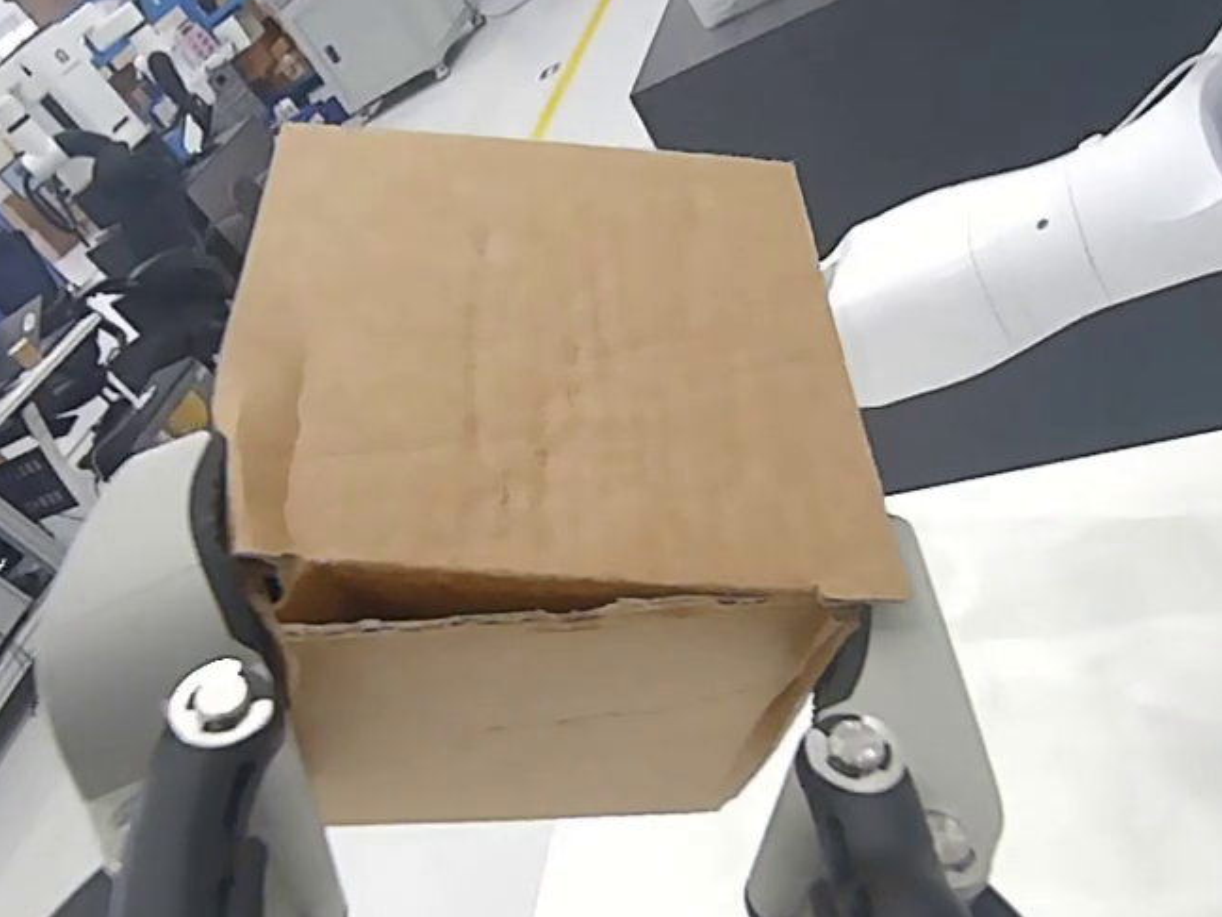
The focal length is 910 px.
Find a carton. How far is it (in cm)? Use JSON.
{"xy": [551, 495], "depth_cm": 10.6}
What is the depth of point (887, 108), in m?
1.079
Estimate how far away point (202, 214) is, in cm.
407.4
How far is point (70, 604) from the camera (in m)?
0.094
